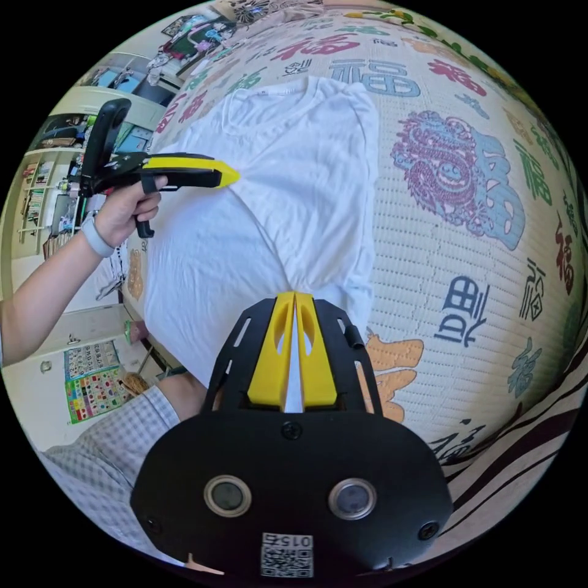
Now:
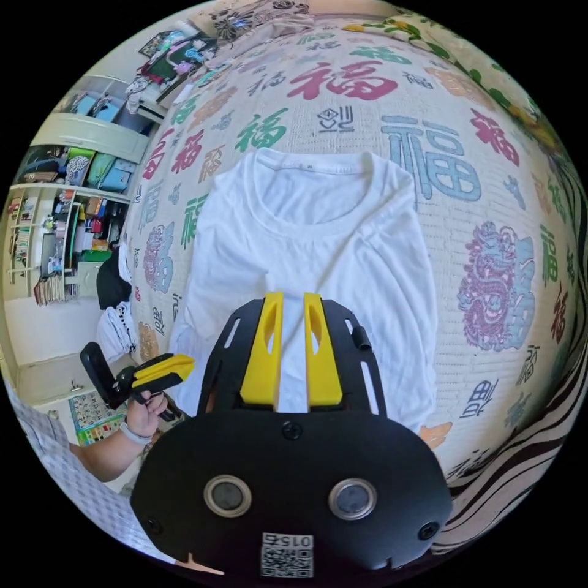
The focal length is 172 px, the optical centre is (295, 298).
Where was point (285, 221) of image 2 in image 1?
[242, 126]
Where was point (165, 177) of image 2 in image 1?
[172, 127]
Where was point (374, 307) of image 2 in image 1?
[297, 168]
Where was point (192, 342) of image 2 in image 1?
[161, 246]
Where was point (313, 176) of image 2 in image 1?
[267, 98]
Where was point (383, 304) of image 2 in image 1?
[306, 164]
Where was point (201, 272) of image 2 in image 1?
hidden
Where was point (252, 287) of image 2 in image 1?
hidden
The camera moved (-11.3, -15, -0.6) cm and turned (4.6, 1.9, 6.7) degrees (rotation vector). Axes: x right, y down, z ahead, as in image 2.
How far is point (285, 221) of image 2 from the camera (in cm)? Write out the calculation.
In image 1: (242, 126)
Lens distortion: too large to triangulate
Estimated depth ≈ 21.6 cm
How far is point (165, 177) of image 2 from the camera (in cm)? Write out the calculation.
In image 1: (172, 127)
Lens distortion: too large to triangulate
Estimated depth ≈ 34.0 cm
